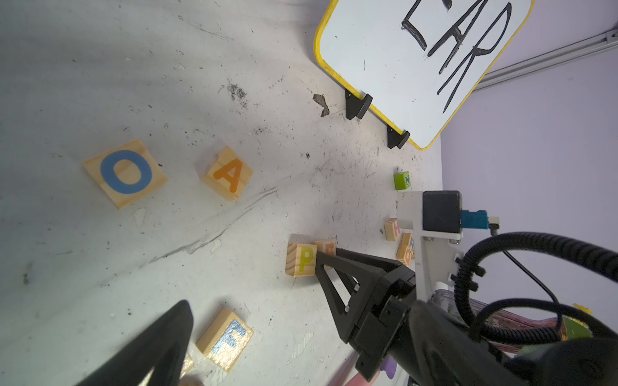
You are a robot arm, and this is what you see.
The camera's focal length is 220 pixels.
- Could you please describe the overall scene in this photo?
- A black robotic gripper is reaching toward small wooden blocks on a scuffed, pale surface. Some of the blocks carry coloured letters, and a board with black handwriting stands nearby. A pale lilac wall and some black cabling are visible on the right.
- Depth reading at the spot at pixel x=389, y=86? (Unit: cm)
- 32.2 centimetres
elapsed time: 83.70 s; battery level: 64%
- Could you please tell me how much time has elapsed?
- The elapsed time is 83.70 s.
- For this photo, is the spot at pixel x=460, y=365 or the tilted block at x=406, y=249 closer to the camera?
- The spot at pixel x=460, y=365
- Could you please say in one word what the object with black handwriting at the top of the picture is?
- Whiteboard
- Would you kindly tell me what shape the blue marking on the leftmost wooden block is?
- It is a round ring, like the letter O.
